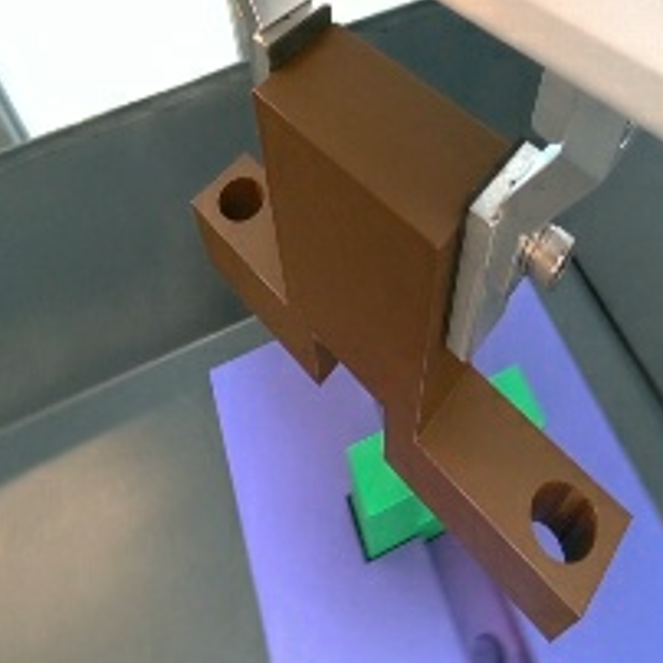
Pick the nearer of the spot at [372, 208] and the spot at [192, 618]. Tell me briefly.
The spot at [372, 208], it seems.

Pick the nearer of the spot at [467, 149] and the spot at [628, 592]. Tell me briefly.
The spot at [467, 149], it seems.

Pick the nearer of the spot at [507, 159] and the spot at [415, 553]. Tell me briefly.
The spot at [507, 159], it seems.

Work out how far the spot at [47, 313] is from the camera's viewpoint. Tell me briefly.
That's 37.2 cm.

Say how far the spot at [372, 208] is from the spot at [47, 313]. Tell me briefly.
roughly 33.3 cm

